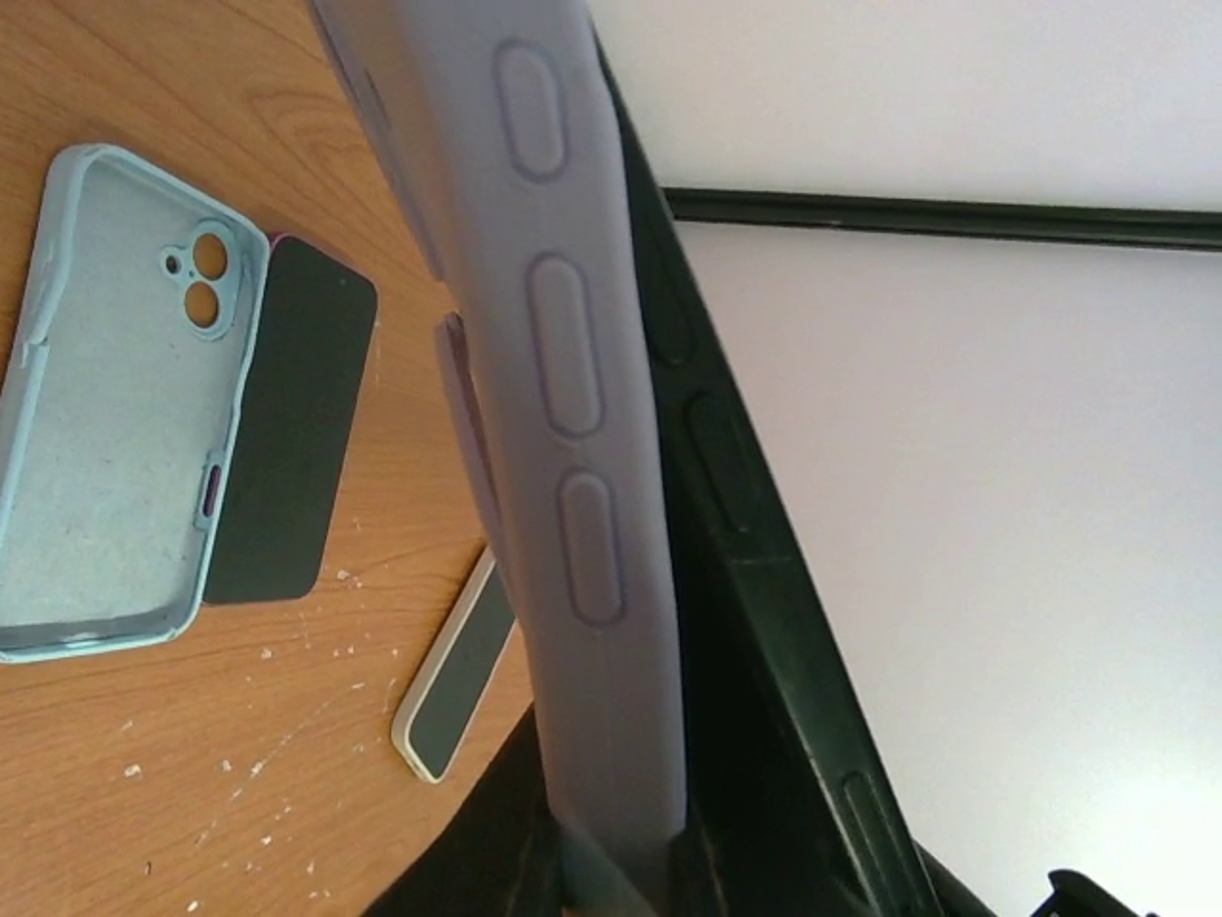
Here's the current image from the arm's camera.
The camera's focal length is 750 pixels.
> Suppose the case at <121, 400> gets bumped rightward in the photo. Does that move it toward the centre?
yes
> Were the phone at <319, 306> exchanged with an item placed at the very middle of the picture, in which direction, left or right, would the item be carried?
left
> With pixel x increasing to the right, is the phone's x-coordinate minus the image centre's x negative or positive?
negative
